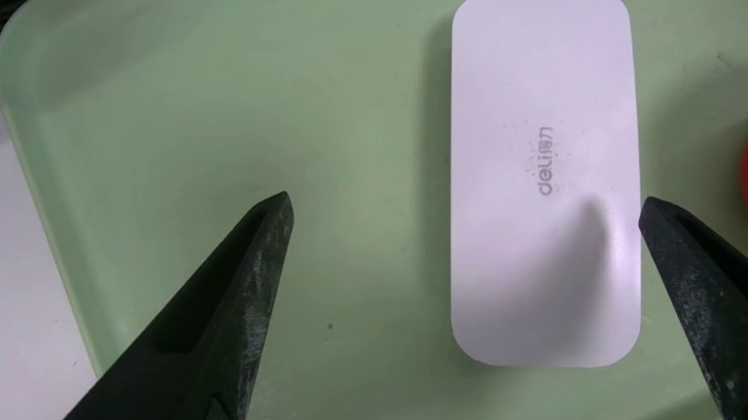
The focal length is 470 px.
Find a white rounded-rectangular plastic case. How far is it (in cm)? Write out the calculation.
Pixel: (545, 167)
Edges: (451, 176), (638, 176)
Size in pixels = 638 − 451 = 187 px
True size ≈ 5.9 cm
Distance from the camera = focal length × true size ÷ size in pixels = 470 × 5.9 ÷ 187 = 14.8 cm
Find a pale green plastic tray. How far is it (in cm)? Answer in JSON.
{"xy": [213, 84], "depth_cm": 19.9}
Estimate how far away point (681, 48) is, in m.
0.179
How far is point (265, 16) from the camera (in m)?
0.199
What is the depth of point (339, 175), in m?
0.189
